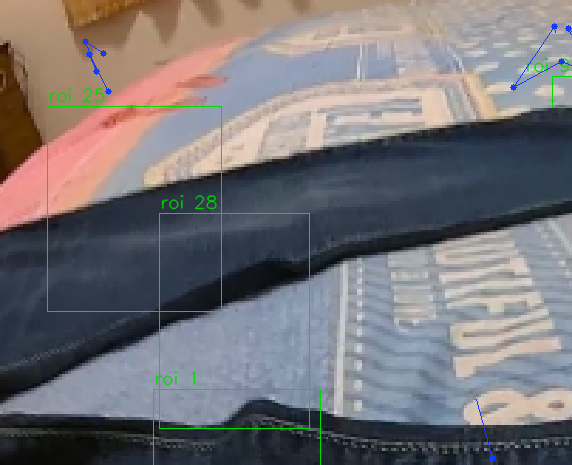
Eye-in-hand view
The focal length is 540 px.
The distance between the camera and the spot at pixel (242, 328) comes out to 27.4 centimeters.
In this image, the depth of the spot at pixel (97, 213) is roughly 47.6 centimeters.
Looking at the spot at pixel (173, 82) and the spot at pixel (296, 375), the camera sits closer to the spot at pixel (296, 375).
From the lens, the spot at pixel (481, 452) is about 17.0 centimeters away.
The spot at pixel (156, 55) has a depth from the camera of 227.5 centimeters.
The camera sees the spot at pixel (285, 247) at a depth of 33.0 centimeters.
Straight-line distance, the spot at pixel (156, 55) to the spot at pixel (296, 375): 229.8 centimeters.
